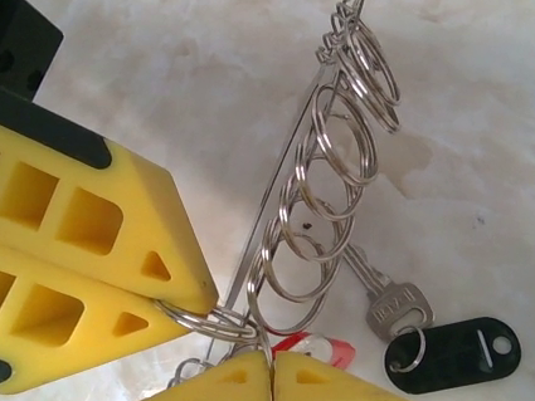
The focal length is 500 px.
Excluding the object nearer the right edge of the view, which one remains, the silver key at (393,299) or the black-tagged key at (477,350)?
A. the black-tagged key
B. the silver key
B
If this photo were rotated 90 degrees clockwise, would the black-tagged key at (477,350) end up below or above the silver key at (393,299)?
A. above
B. below
B
